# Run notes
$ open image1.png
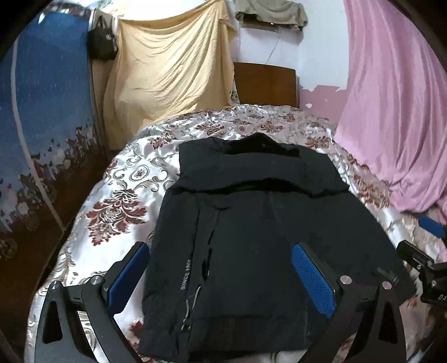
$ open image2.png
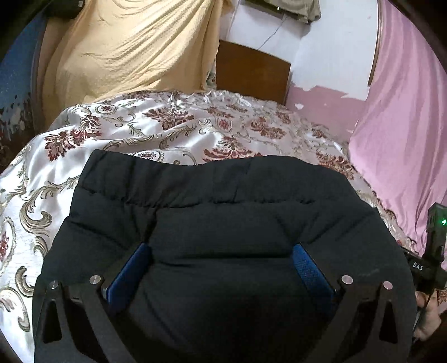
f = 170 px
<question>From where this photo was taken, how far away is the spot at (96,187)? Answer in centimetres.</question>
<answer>11.7 cm</answer>
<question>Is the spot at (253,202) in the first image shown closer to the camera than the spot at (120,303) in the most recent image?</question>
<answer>no</answer>
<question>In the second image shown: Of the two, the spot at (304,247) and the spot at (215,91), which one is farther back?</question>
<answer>the spot at (215,91)</answer>
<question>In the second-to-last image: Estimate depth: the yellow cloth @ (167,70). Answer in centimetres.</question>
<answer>112.8 cm</answer>
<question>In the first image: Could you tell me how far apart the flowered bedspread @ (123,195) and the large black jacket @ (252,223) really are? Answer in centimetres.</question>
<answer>30.9 cm</answer>
